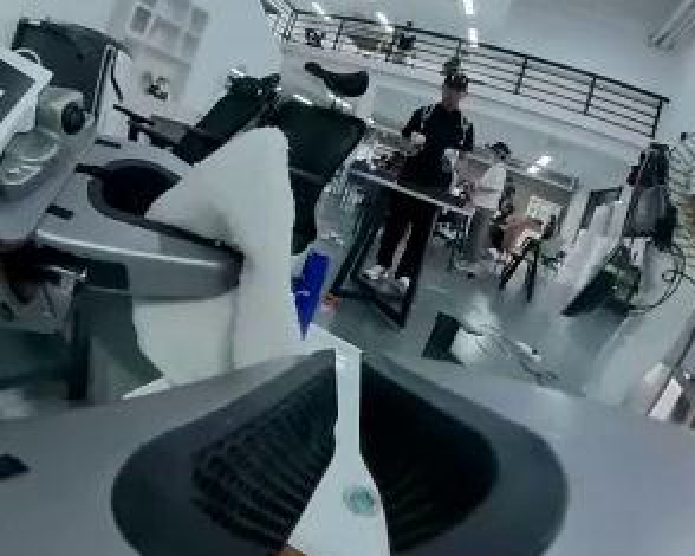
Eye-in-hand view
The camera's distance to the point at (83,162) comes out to 16.4 centimeters.
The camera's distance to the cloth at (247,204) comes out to 14.6 centimeters.
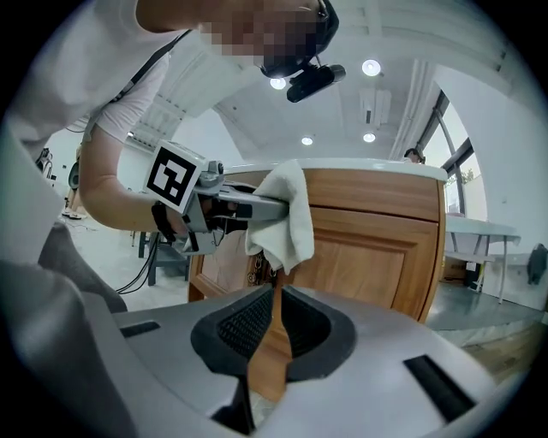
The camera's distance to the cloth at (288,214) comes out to 19.1 centimeters.
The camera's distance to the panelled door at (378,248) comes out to 17.0 centimeters.
